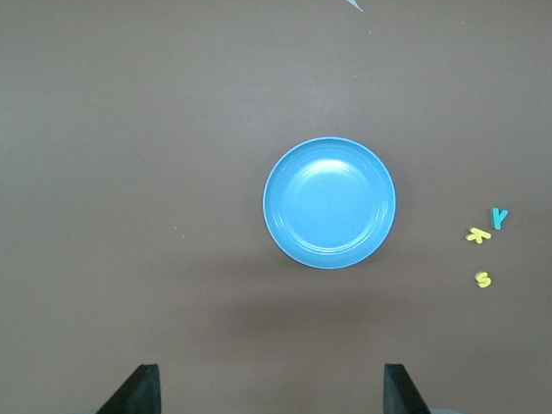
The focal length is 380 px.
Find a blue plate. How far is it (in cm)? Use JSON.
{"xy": [329, 200], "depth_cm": 58.4}
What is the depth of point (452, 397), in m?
0.640
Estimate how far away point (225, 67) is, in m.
0.562
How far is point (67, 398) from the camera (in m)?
0.647
